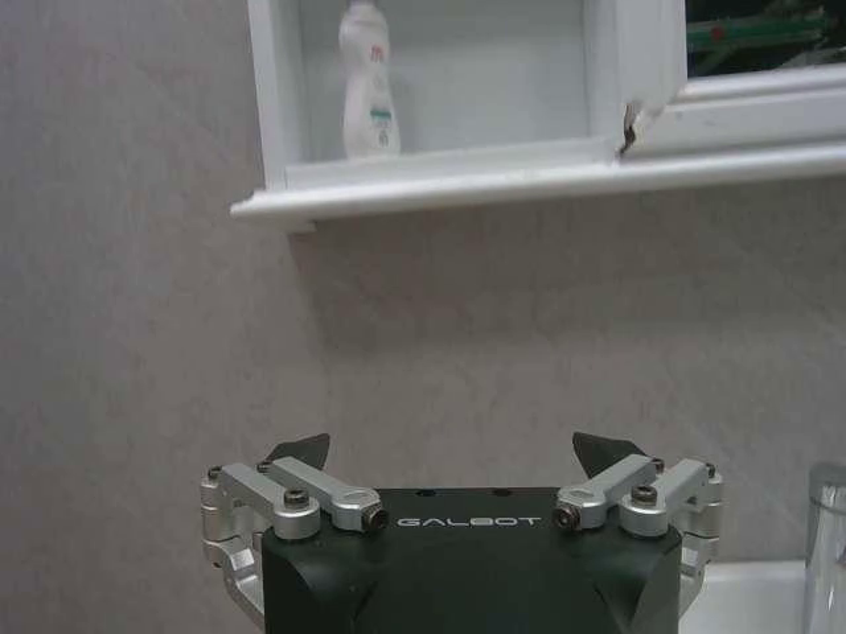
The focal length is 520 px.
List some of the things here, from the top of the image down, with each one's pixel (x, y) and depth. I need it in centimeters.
white wall cabinet: [496, 99]; 49.4 cm
white plastic bottle: [370, 128]; 41.8 cm

